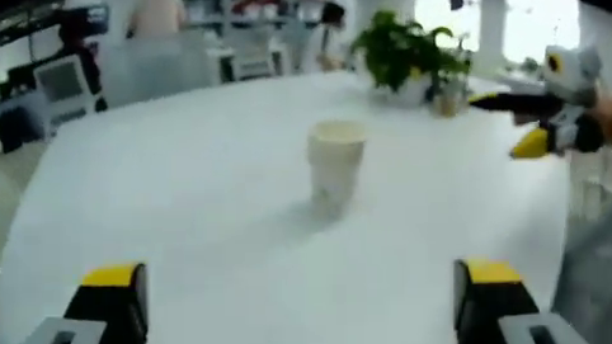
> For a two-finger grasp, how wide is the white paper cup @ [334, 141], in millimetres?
Just about 55 millimetres.
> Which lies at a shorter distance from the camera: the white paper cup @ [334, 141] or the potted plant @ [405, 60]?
The closer one is the white paper cup.
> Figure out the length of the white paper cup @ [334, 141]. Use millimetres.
It's about 119 millimetres long.
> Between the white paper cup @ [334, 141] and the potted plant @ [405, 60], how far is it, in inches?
Estimated: 22.0 inches.
